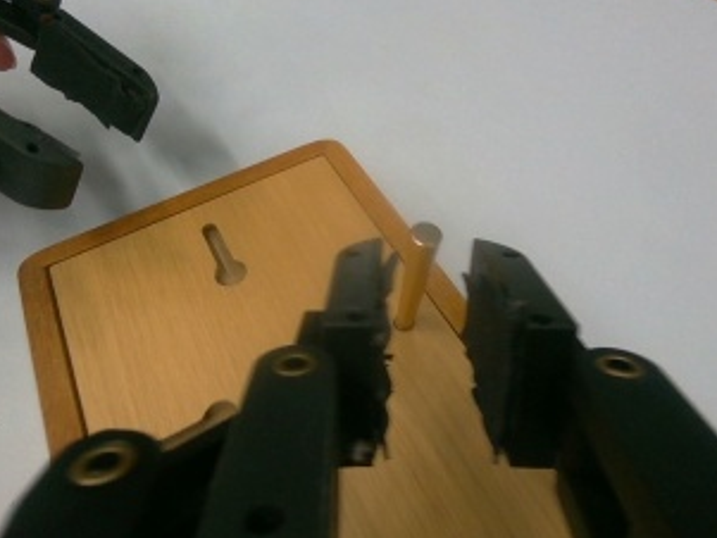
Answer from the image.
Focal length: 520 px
**Question:** At which pixel can you see a wooden board, and how far away, in centimetres? (Use 'none' if it's out of view.)
**Answer:** <229, 334>, 15.2 cm

**Question:** Next, the distance between pixel <453, 41> and pixel <222, 117>. Tell me briefly.
**Answer:** The Euclidean distance from pixel <453, 41> to pixel <222, 117> measures 12.7 cm.

**Question:** How far is pixel <539, 236> from where the picture was taken? Tell me briefly.
**Answer:** The estimated depth of pixel <539, 236> from the camera is 19.3 cm.

